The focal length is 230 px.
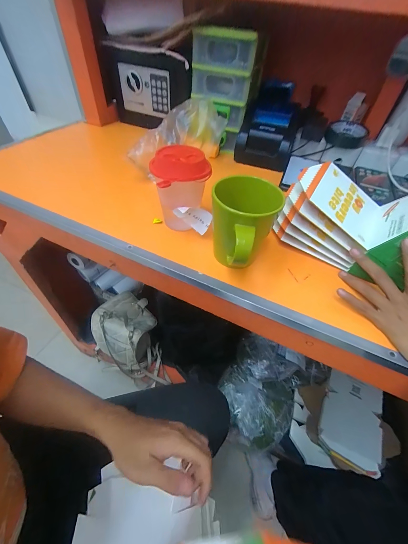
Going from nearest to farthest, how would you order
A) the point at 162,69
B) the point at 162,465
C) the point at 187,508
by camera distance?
the point at 162,465 → the point at 187,508 → the point at 162,69

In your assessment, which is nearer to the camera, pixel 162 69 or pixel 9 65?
pixel 162 69

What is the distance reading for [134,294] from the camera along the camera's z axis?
37.27 inches

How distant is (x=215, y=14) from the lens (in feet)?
1.429

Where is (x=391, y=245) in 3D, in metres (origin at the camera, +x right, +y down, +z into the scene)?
(0.243, -0.034, 0.300)

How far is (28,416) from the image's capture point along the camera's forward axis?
12.51 inches

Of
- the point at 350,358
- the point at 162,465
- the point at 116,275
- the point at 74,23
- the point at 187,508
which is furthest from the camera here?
the point at 116,275

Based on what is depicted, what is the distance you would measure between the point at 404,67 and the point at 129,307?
1033 mm

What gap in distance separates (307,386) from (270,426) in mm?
219

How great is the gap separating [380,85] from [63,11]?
70.7 centimetres

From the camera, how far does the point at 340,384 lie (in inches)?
34.15

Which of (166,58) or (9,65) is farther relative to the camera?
(9,65)

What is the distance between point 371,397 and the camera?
84.8cm

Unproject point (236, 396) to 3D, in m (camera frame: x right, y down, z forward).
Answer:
(0.110, 0.429, 0.772)

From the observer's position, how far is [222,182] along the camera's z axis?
0.310 m

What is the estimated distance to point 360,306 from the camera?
291 mm

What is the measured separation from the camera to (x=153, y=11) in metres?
0.480

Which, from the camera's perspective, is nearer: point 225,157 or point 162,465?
point 162,465

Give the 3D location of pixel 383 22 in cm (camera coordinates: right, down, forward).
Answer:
(37.1, -51.4, 48.6)

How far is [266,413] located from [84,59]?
1122mm

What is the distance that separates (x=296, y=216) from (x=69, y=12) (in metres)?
0.571

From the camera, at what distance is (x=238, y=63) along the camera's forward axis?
498 millimetres

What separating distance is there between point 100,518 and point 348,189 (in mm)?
628
